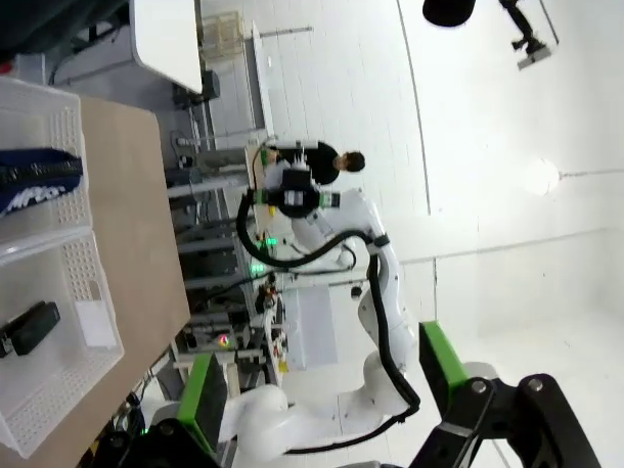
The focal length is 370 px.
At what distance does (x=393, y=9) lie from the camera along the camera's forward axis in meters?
3.254

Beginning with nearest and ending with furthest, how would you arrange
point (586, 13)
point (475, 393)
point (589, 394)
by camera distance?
point (475, 393), point (589, 394), point (586, 13)

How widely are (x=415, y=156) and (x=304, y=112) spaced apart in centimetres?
116.6

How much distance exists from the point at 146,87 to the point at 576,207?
14.445 feet

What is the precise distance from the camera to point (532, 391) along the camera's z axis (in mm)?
86

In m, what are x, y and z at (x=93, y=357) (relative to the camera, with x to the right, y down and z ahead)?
(-0.353, 0.199, 0.505)

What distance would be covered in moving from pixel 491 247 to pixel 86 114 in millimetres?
3740

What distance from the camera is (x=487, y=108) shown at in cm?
331.6

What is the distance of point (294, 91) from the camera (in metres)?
3.463

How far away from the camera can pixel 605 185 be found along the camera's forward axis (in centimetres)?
327.4

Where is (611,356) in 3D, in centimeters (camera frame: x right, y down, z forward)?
(295.4, 119.1, 264.9)

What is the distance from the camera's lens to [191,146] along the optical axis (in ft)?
11.742

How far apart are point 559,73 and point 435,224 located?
2.261m

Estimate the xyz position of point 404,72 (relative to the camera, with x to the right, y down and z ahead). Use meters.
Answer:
(0.913, -1.599, 3.350)

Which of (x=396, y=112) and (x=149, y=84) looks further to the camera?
(x=396, y=112)

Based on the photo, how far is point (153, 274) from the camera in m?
0.836

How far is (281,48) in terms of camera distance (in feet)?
11.141

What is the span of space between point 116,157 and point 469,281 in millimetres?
3602

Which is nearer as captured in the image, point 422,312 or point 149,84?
point 149,84

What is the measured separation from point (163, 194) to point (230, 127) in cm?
287.4

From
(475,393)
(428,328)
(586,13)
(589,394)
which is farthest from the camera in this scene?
(586,13)

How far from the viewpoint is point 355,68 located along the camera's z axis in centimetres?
338.3

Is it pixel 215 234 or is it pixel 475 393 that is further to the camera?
pixel 215 234
